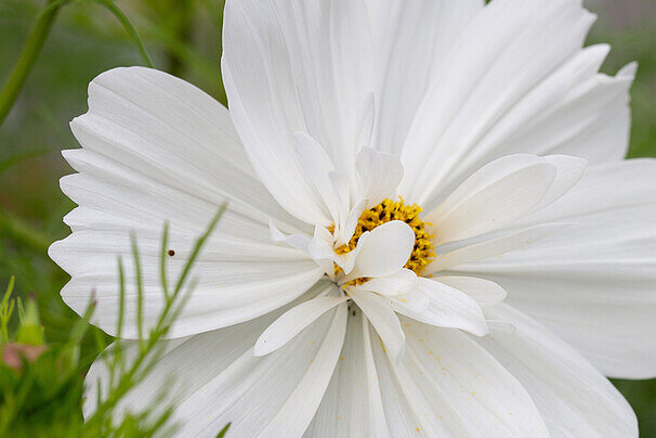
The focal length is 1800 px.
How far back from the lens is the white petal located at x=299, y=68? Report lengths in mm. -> 215 mm.
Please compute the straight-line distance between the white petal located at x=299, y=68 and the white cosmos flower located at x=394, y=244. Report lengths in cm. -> 2.6 cm.
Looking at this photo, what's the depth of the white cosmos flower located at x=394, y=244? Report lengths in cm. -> 20.5 cm.
